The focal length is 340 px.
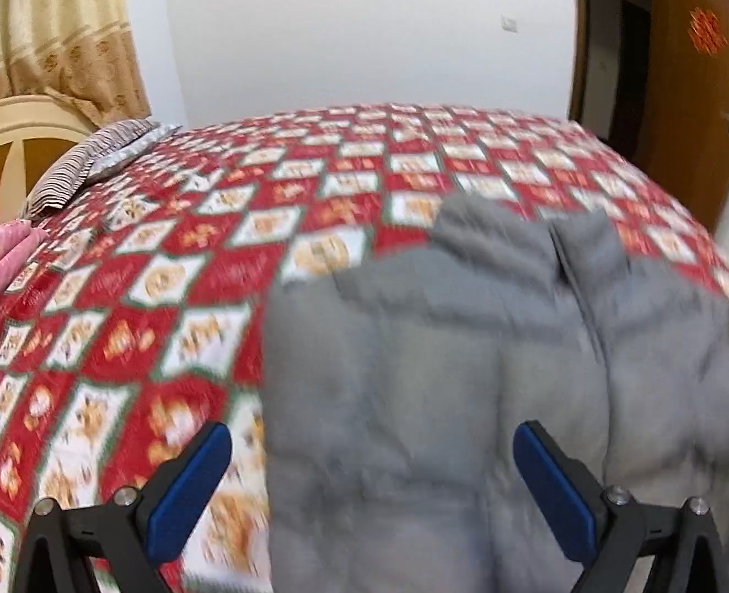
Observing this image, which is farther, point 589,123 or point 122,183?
point 589,123

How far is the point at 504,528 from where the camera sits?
109 mm

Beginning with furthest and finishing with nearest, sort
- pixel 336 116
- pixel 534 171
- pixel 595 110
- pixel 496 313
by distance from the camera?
1. pixel 595 110
2. pixel 336 116
3. pixel 534 171
4. pixel 496 313

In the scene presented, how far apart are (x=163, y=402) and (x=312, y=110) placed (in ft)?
3.471

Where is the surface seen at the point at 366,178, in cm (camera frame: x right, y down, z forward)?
(0.2, -17.4, 47.5)

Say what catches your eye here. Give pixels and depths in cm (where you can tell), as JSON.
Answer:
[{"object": "grey puffer jacket", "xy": [489, 365], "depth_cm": 18.0}, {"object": "striped pillow", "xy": [72, 169]}]

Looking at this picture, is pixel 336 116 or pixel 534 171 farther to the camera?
pixel 336 116

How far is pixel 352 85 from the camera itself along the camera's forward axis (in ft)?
5.591

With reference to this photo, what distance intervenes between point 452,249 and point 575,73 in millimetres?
2188

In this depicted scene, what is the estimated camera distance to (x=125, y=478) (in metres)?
0.168

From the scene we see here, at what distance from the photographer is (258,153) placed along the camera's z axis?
62.9 cm

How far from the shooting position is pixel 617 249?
0.847 feet

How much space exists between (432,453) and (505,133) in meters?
0.799

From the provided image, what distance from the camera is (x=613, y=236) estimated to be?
263mm

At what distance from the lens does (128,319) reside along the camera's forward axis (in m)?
0.291

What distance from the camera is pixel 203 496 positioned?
77 millimetres

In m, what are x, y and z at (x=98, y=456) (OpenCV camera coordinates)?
(-0.208, 0.117, 0.178)

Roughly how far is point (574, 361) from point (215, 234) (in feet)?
1.350
